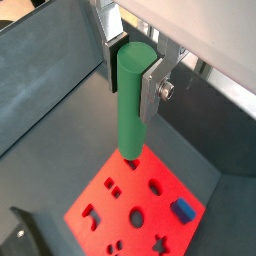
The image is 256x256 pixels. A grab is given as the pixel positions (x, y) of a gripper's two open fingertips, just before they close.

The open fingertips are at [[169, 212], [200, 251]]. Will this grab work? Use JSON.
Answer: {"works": false, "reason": "slips"}

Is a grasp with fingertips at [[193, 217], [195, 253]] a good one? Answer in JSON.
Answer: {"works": false, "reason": "finger_hits_object"}

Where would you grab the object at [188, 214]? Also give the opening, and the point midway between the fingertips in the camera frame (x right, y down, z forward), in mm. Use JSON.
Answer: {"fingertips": [[165, 196], [196, 229]], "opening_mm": 77, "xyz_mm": [120, 136, 334]}

